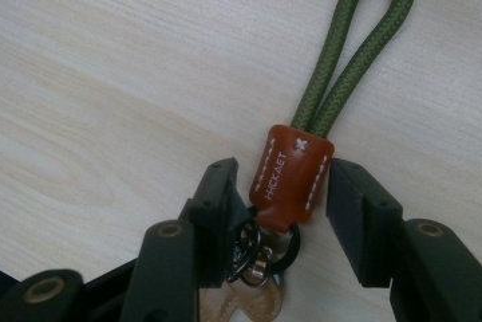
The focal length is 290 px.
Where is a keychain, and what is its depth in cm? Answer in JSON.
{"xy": [291, 172], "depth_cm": 10.7}
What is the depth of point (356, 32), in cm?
11.1
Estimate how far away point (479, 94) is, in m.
0.11
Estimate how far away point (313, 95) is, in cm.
11.0
